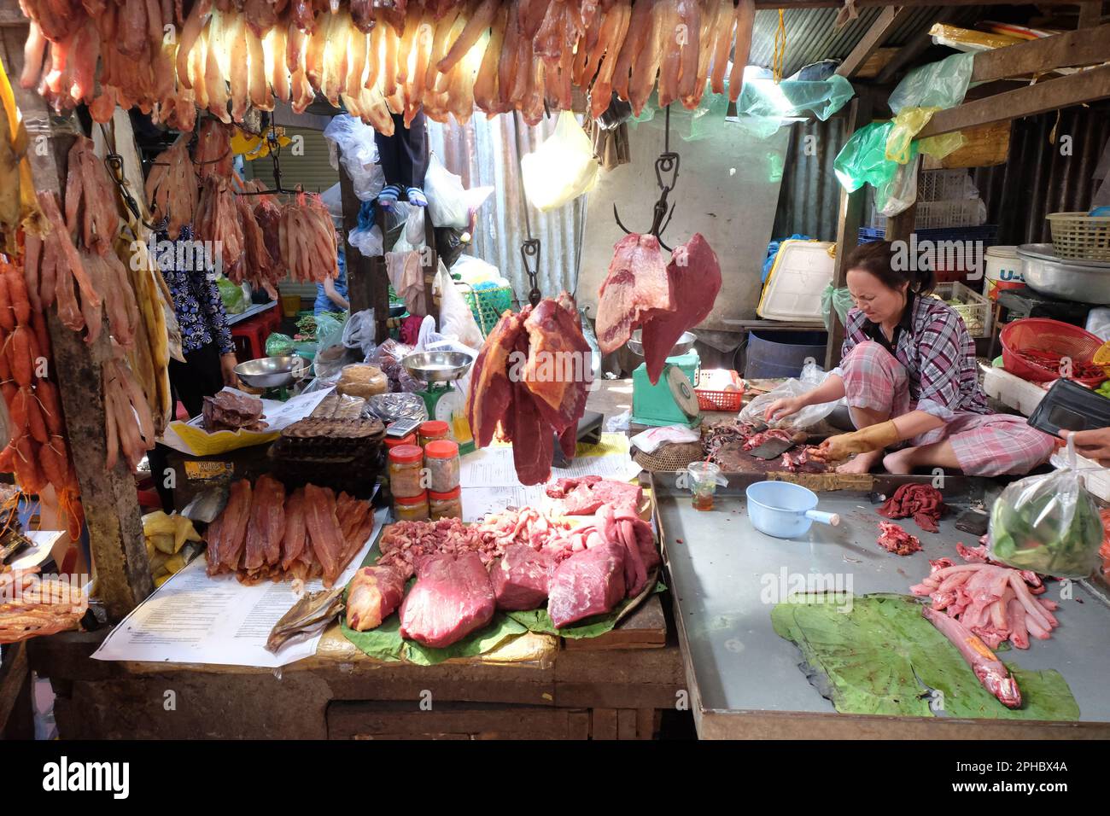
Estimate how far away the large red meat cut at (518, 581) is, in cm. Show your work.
Edges: (522, 543), (522, 611)
Physical span ≈ 28.1 cm
Span in pixels = 611 - 543 = 68 px
Focal length ≈ 690 px
Distance from the camera = focal length × physical span / span in pixels = 690 × 28.1 / 68 = 285.1 cm
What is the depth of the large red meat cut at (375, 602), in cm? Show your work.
Edges: (374, 564), (374, 629)
Physical span ≈ 26.8 cm
Span in pixels = 629 - 564 = 65 px
Distance from the camera = focal length × physical span / span in pixels = 690 × 26.8 / 65 = 284.5 cm
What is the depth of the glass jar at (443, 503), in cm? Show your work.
Edges: (428, 503), (462, 503)
Physical span ≈ 17.5 cm
Span in pixels = 462 - 428 = 34 px
Distance from the camera = focal length × physical span / span in pixels = 690 × 17.5 / 34 = 355.1 cm
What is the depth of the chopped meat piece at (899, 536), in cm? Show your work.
Edges: (878, 523), (919, 551)
Physical span ≈ 22.2 cm
Span in pixels = √((919 - 878)² + (551 - 523)²) = 50 px
Distance from the camera = focal length × physical span / span in pixels = 690 × 22.2 / 50 = 306.4 cm
